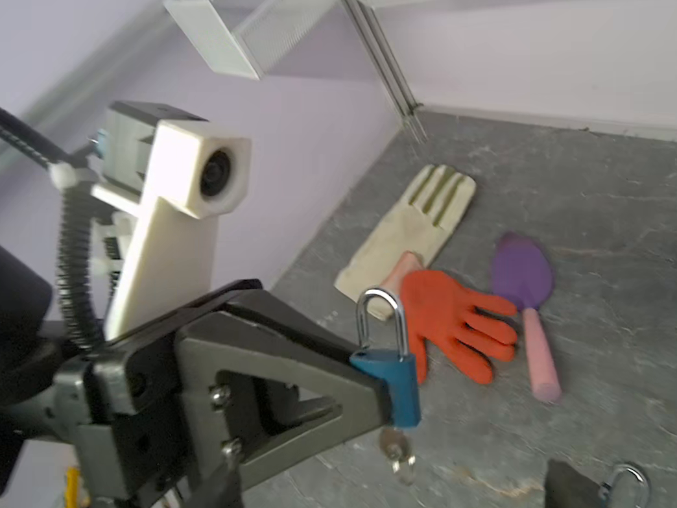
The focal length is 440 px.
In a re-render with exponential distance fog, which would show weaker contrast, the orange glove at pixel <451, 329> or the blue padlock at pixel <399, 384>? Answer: The orange glove
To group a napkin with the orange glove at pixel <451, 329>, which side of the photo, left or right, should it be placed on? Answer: Right
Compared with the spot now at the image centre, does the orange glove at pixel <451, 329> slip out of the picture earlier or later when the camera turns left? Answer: Earlier
